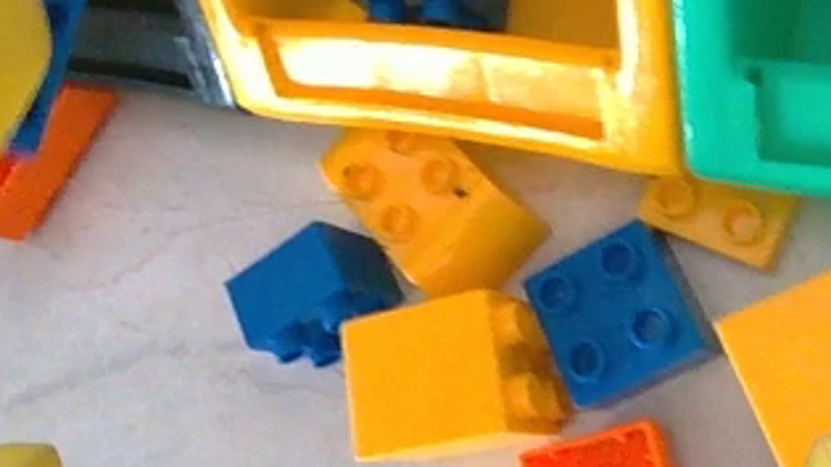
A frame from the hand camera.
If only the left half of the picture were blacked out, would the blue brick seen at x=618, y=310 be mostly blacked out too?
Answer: no
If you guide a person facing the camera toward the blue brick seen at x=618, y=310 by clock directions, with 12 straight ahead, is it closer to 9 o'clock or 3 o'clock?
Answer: 9 o'clock
